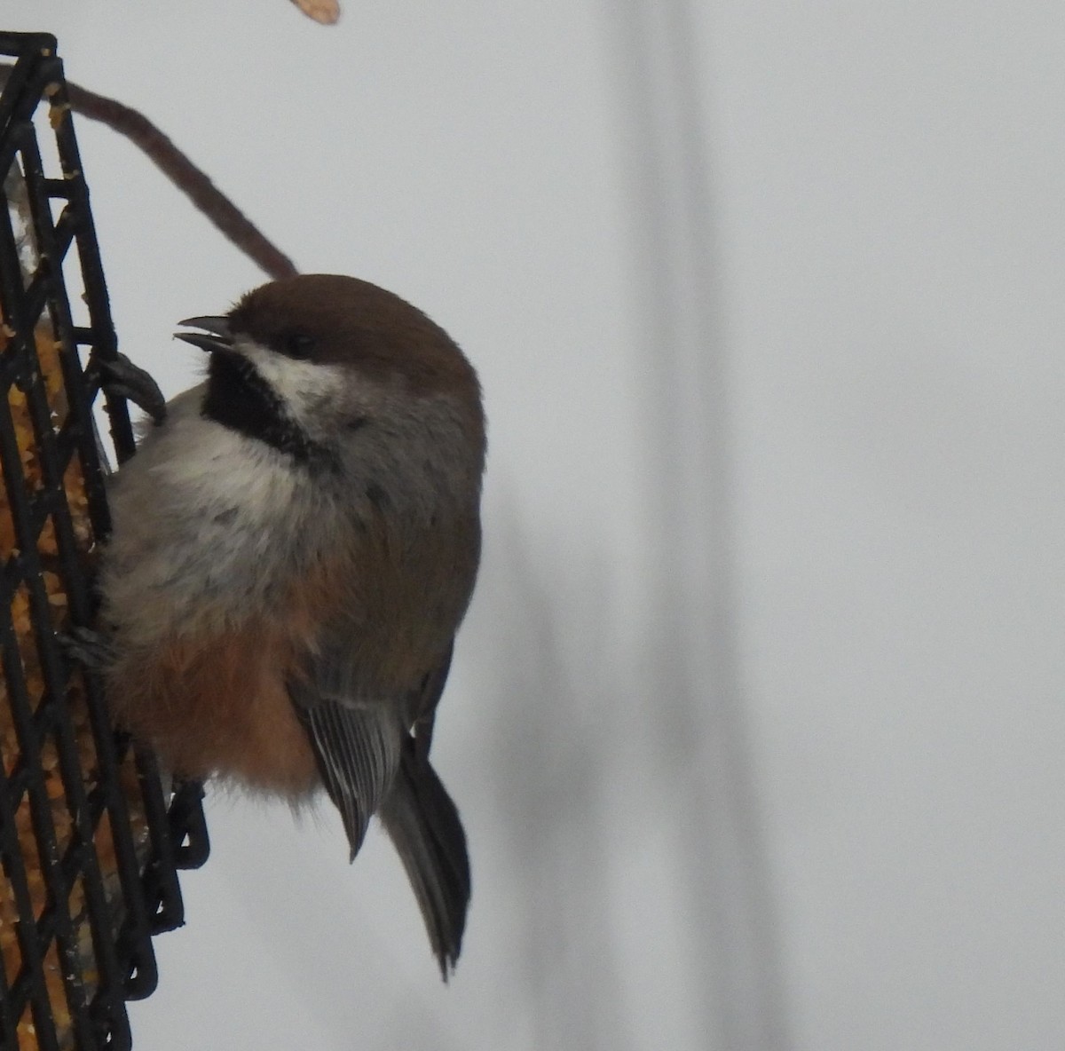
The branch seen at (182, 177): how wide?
0.4cm.
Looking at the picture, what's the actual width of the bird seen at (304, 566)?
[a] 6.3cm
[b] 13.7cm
[a]
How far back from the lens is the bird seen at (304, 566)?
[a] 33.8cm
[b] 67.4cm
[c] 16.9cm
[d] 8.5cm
[a]
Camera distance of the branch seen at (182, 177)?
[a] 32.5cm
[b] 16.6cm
[a]
